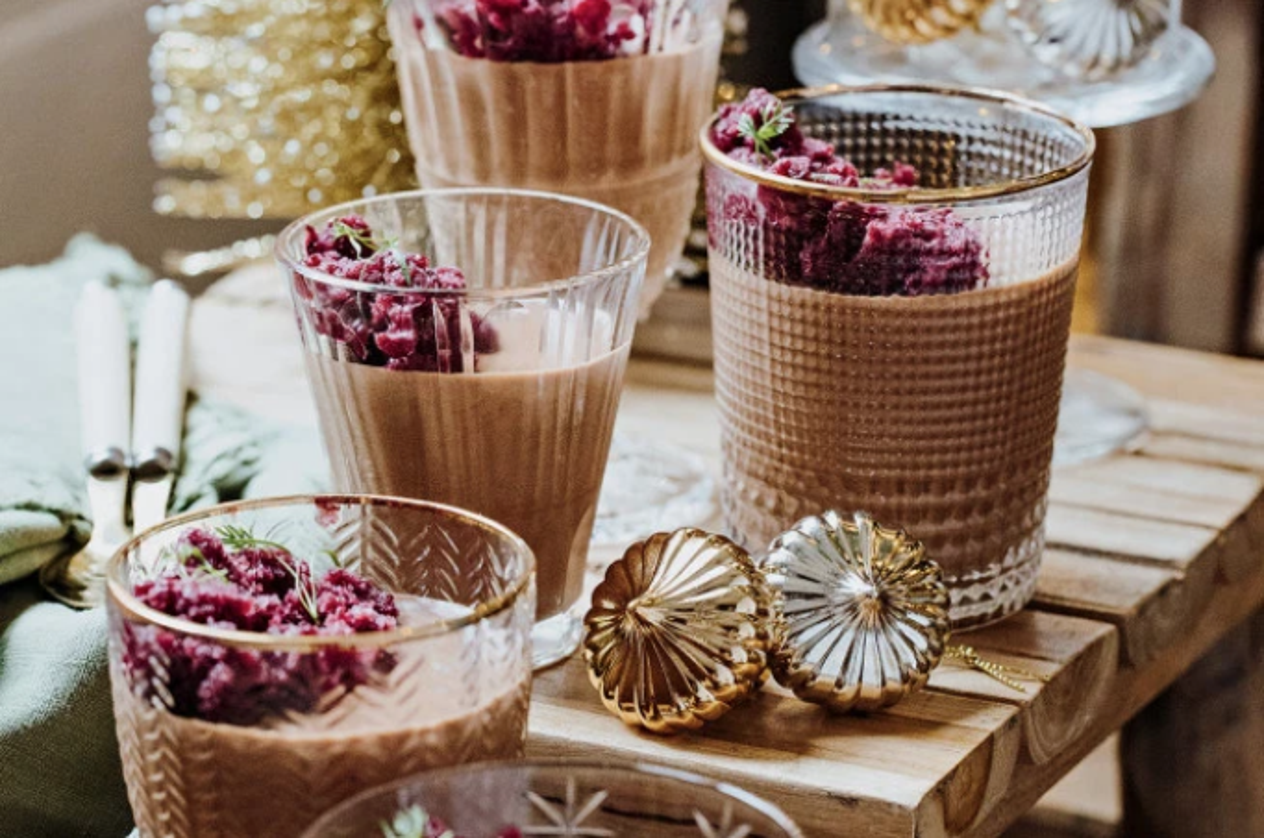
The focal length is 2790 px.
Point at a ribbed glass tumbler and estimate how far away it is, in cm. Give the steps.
Position in the image: (904, 326)
Edge pixels: (907, 89), (955, 626)
Size in the image = √((955 − 907)² + (626 − 89)²) = 539 px
True size ≈ 11.5 cm
Depth = focal length × true size ÷ size in the image = 2790 × 11.5 ÷ 539 = 59.5 cm
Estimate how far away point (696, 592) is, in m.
0.556
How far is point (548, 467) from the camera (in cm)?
58.1
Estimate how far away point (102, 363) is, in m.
0.696
